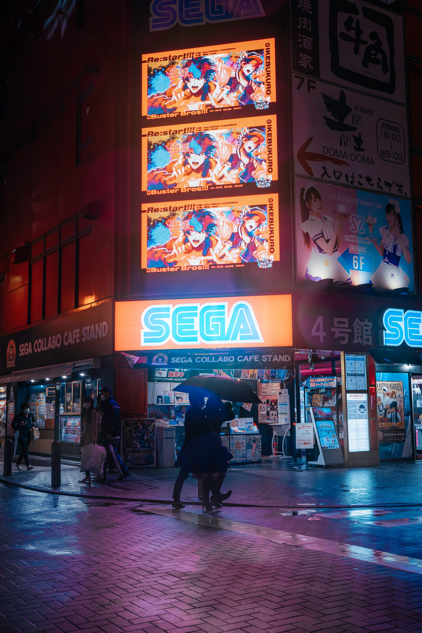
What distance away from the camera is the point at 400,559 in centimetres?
661

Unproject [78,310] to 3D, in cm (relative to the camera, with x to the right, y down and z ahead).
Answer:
(-438, -19, 1919)

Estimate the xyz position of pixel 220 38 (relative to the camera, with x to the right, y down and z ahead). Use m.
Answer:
(0.28, -8.37, 17.50)

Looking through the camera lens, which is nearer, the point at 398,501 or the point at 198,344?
the point at 398,501

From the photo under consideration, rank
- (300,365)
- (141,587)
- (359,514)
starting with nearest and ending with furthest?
1. (141,587)
2. (359,514)
3. (300,365)

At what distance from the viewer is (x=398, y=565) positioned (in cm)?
634

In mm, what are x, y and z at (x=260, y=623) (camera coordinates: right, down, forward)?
(399, 2479, 4699)

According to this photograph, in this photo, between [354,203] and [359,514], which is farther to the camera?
[354,203]

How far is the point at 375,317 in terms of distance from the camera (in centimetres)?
1761

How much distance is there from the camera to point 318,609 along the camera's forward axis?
5000 mm

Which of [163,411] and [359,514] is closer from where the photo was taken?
[359,514]

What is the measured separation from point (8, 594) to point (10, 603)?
0.27m

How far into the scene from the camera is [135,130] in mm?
17719

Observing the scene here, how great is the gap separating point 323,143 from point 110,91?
674 centimetres

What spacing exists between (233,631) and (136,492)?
785cm

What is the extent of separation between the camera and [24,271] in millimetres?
24359

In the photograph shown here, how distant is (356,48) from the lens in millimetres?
18219

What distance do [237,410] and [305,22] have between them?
40.0ft

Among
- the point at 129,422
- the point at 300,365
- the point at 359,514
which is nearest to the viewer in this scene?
the point at 359,514

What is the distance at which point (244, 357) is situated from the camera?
16.2 meters

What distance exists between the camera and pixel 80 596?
17.6 ft

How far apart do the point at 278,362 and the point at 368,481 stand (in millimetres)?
3982

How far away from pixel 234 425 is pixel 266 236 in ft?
18.9
